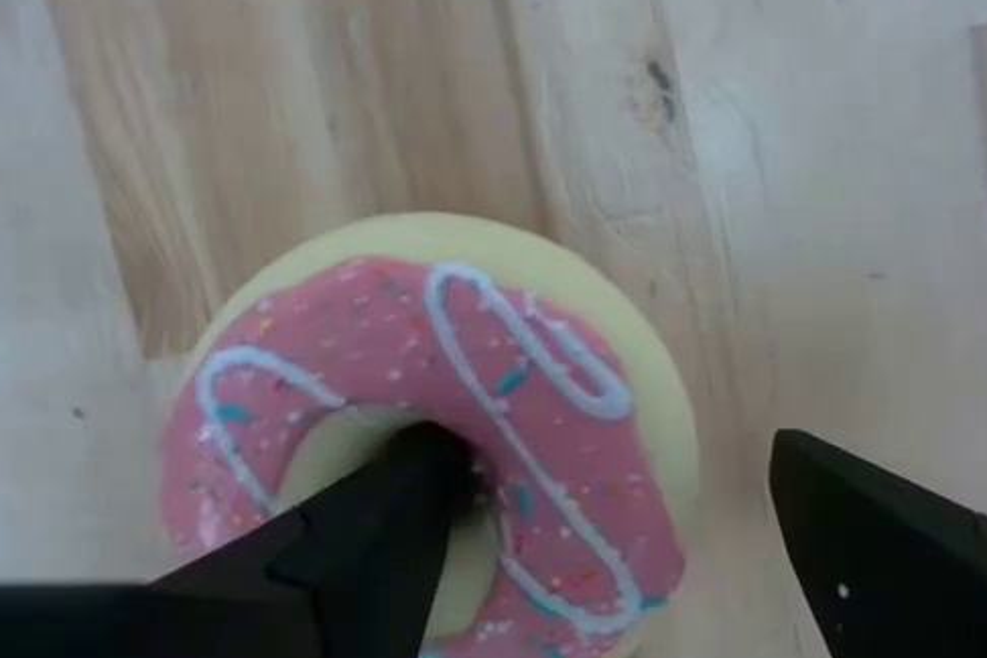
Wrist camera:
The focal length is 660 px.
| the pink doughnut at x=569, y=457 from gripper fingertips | 0.02 metres |
